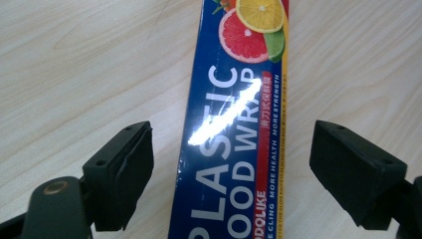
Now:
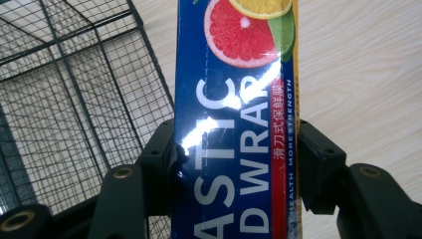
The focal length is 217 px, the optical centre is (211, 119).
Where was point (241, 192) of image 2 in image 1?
moved
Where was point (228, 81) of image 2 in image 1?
moved
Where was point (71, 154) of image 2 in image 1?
out of view
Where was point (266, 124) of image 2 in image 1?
moved
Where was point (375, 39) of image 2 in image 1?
[334, 52]
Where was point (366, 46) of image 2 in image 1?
[323, 68]
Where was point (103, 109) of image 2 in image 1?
out of view
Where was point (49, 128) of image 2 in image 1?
out of view
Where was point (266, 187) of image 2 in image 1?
moved
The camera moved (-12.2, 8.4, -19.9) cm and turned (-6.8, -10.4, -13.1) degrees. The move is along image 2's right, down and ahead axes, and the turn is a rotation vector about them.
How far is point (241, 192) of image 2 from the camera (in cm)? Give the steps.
In image 1: it moved, so can't triangulate
Depth ≈ 7.7 cm
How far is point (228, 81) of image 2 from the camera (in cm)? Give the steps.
In image 1: it moved, so can't triangulate
Depth ≈ 8.2 cm
